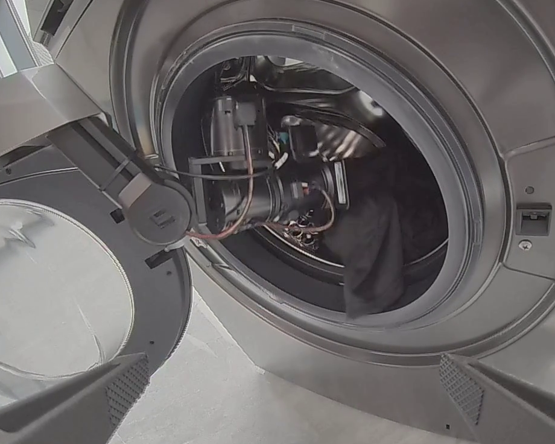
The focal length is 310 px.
Measure how far the spot at x=210, y=321 and the spot at x=292, y=317 are from each other.
A. 0.547 m B. 0.333 m
Answer: A. 0.547 m
Measure how far the spot at x=435, y=150 and the spot at x=287, y=365 are from each other.
A. 0.106 m B. 0.504 m C. 0.231 m
Answer: B. 0.504 m
Measure how far the spot at x=385, y=391 and the spot at x=525, y=15 are from each other.
A. 0.298 m B. 0.716 m C. 0.462 m
Answer: C. 0.462 m
